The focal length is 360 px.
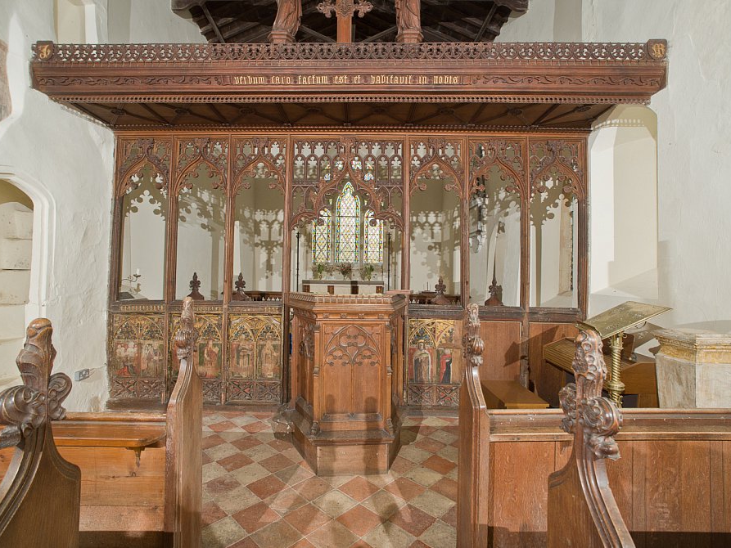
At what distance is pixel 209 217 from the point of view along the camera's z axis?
7385 millimetres

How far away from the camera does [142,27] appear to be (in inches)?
195

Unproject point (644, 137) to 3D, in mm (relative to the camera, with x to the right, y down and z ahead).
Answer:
(3270, -1615, 4393)

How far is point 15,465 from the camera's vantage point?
0.96 meters

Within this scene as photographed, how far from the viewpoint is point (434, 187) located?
985cm

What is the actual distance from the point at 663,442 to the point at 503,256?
5305 millimetres

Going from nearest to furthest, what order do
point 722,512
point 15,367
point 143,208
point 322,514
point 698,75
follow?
point 722,512
point 322,514
point 698,75
point 15,367
point 143,208

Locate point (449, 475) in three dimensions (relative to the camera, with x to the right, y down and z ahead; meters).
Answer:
(0.68, 1.66, 2.99)

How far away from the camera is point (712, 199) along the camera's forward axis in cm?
311

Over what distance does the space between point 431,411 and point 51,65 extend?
571 centimetres

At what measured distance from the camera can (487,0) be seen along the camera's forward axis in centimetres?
653

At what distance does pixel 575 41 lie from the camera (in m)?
4.96

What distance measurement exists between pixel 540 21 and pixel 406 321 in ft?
17.1

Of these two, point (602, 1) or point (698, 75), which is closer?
point (698, 75)

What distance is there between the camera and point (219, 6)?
21.5ft

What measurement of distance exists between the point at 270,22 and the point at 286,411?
304 inches

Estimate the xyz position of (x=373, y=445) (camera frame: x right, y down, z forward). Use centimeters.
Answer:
(6, 142, 298)

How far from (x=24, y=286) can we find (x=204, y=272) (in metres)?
3.33

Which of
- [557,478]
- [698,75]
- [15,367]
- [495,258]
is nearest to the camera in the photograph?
[557,478]

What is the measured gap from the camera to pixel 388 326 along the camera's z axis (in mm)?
3185

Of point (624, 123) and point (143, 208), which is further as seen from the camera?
point (143, 208)

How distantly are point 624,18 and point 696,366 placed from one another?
3869mm

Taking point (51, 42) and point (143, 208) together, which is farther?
point (143, 208)
